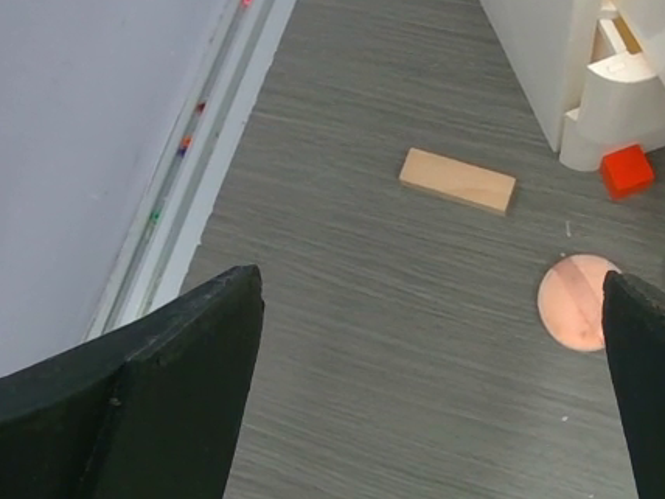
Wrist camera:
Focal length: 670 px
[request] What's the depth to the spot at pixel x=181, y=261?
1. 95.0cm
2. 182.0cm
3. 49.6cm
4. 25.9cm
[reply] 3
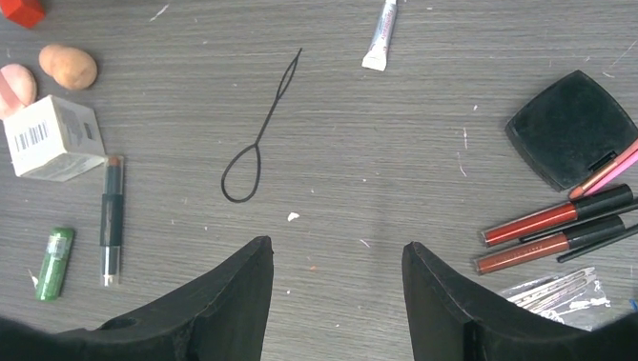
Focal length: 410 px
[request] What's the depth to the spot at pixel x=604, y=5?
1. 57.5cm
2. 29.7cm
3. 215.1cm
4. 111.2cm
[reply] 2
